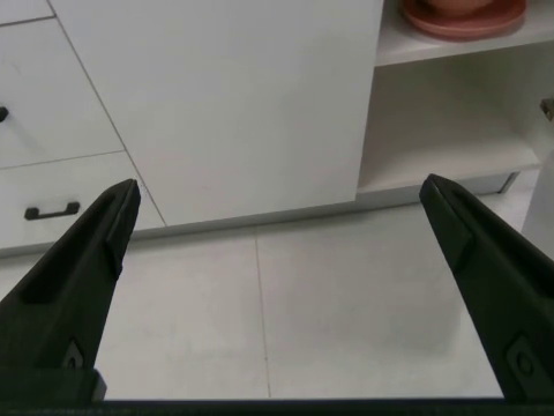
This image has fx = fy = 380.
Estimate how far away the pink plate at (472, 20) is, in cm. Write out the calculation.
Actual size ~ 15.8 cm
Endpoints: (409, 20), (522, 20)
Size in the image = 522 - 409 = 113 px
Distance from the camera = focal length * actual size / size in the image = 380 * 15.8 / 113 = 53.1 cm
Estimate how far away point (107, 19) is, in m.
0.443
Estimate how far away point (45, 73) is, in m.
0.494
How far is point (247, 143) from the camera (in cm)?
61.9
